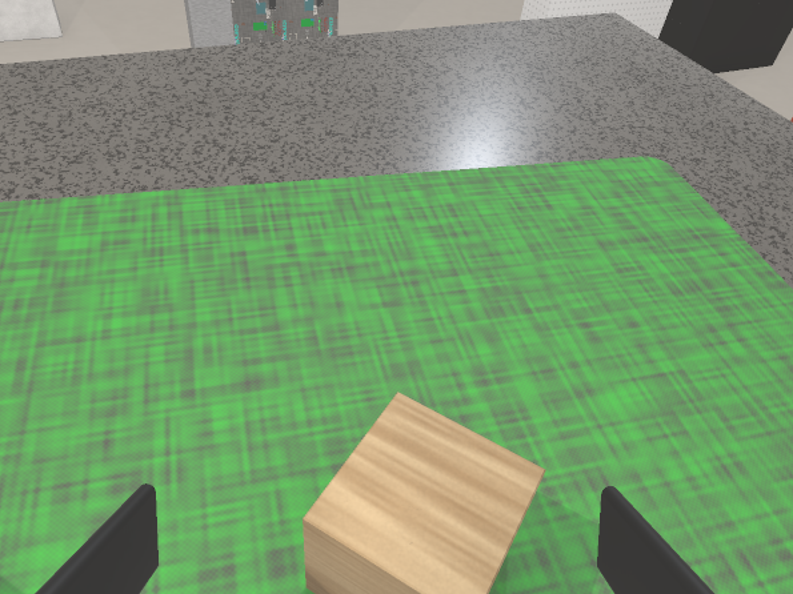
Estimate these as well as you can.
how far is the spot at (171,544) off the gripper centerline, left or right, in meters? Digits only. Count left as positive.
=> 0.053
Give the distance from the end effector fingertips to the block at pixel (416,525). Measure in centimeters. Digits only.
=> 1.0
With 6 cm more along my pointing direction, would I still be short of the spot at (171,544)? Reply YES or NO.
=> NO.
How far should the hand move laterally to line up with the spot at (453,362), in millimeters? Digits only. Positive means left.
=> -24
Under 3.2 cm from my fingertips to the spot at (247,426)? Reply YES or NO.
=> NO.
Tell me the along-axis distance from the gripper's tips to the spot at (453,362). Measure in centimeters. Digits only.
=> 9.0
